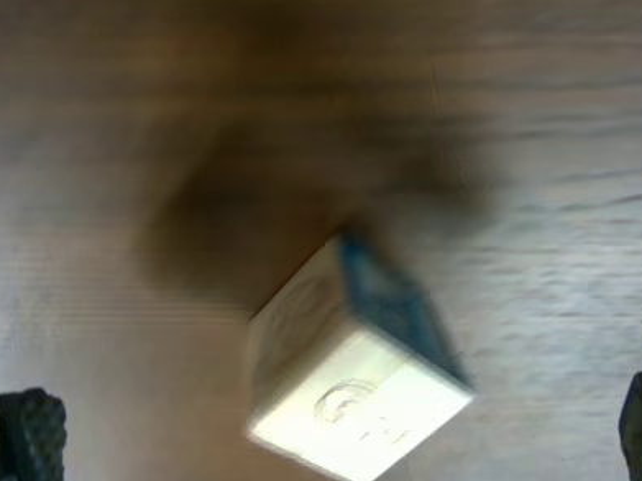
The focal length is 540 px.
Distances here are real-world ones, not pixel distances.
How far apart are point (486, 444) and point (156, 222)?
0.106 metres

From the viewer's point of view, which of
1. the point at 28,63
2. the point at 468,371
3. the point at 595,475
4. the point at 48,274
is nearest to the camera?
the point at 28,63

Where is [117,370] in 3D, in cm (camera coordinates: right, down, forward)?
(-4.6, 3.0, 12.2)

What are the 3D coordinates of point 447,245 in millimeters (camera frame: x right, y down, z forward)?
(27, 1, 113)

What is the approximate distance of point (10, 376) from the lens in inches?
4.76

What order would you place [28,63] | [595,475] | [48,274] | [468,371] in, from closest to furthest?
1. [28,63]
2. [48,274]
3. [468,371]
4. [595,475]

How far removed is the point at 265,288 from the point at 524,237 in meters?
0.057

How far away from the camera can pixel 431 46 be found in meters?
0.092

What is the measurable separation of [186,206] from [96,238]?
2.0 cm

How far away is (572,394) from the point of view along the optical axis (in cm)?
13.9

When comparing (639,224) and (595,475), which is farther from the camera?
(595,475)

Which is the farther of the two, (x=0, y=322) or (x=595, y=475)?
(x=595, y=475)

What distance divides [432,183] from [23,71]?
0.249ft

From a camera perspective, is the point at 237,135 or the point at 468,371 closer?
the point at 237,135

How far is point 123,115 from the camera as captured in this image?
0.309ft

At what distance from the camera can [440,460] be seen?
14.8 cm

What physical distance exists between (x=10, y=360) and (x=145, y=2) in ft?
0.274

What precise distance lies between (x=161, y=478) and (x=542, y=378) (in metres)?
0.102

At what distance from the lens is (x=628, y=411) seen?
8.6cm

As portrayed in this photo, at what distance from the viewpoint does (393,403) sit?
0.092 meters

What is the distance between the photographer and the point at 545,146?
10.4cm

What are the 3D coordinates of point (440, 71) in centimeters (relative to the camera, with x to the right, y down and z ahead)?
(2.1, -3.0, 9.5)

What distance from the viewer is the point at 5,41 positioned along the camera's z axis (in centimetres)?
8.7
